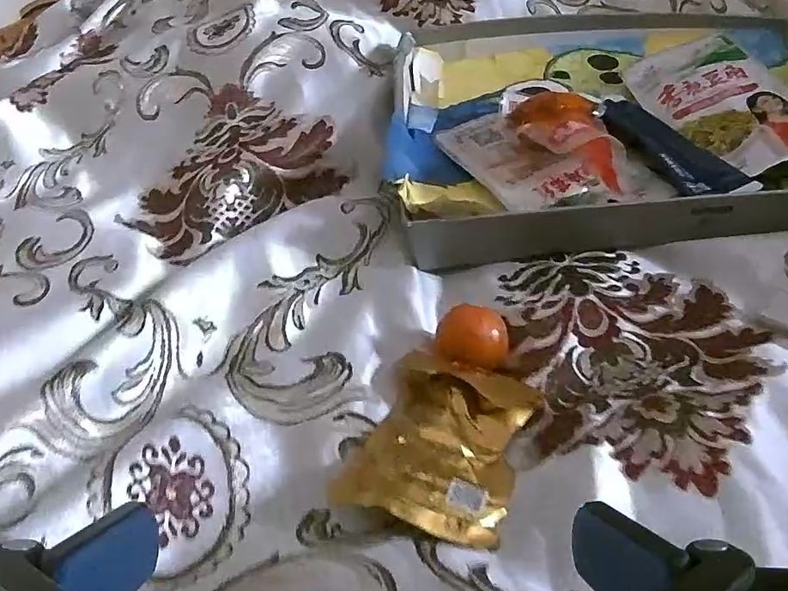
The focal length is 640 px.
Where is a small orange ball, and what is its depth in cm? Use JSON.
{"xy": [470, 336], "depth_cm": 28.2}
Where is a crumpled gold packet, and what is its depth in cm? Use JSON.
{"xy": [439, 448], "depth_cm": 24.1}
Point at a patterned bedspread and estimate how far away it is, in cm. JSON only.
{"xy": [82, 242], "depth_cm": 37.5}
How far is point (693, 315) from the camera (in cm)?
28.6
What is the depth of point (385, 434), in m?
0.254
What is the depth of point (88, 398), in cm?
26.0
